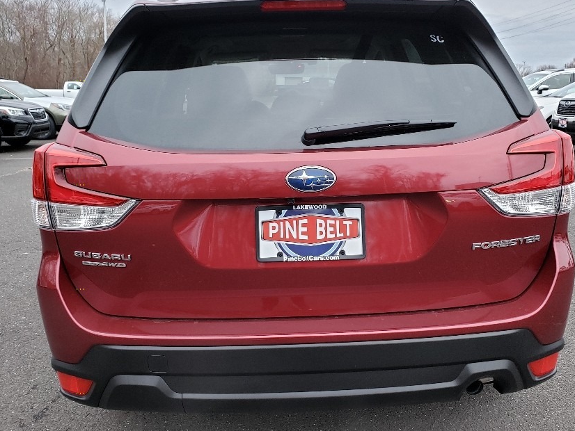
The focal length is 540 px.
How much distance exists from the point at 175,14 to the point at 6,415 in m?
1.97

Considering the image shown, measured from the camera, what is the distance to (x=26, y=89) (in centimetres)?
1592

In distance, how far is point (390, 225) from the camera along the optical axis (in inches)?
68.8

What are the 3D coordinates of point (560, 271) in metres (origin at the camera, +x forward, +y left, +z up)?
(1.86, -0.94, -0.19)

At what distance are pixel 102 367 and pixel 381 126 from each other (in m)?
1.21

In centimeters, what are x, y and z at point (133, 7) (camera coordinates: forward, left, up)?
(191, 54, 73)

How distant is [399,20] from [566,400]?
6.36ft

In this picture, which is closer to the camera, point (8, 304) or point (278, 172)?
point (278, 172)

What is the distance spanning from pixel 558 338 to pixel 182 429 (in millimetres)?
1598

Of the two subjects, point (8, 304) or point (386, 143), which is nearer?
point (386, 143)

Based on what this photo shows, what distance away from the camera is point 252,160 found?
5.57 ft

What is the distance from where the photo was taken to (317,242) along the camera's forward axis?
1.74m

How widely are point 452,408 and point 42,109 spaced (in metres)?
13.1

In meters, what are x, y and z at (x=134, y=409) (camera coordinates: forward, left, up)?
(1.87, 0.52, -0.66)

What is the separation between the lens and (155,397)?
1.80 m

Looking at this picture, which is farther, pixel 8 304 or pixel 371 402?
pixel 8 304

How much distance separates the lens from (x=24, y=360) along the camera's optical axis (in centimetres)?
305

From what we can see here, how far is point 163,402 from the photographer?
5.94 feet

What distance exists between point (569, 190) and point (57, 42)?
55165 mm

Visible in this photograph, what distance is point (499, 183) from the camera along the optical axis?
69.0 inches

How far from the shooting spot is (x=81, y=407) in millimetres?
2617
